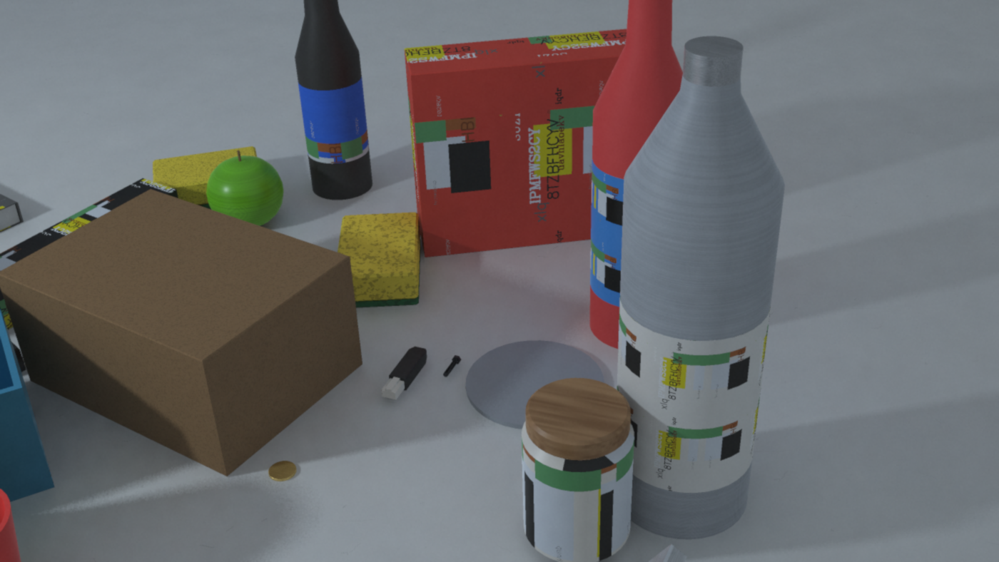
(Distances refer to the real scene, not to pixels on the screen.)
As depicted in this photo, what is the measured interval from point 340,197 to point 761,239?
1.912ft

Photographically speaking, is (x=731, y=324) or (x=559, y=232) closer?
(x=731, y=324)

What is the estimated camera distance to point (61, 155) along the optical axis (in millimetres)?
1213

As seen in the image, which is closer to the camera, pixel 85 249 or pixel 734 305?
pixel 734 305

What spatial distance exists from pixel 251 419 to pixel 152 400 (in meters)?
0.070

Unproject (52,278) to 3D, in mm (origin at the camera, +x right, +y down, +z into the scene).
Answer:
(-321, -2, 817)

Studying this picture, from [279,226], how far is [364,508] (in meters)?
0.396

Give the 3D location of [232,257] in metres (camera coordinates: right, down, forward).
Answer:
(-0.196, -0.017, 0.833)

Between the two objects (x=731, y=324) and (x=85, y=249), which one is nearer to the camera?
(x=731, y=324)

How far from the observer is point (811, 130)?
47.60 inches

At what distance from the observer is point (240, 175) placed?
1031 mm

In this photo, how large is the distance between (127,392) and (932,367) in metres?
0.593

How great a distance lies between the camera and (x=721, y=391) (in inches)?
25.89

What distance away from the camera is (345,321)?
2.786ft

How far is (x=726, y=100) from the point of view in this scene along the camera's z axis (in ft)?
1.932

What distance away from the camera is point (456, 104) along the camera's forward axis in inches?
37.05

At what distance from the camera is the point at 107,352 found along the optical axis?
791 mm
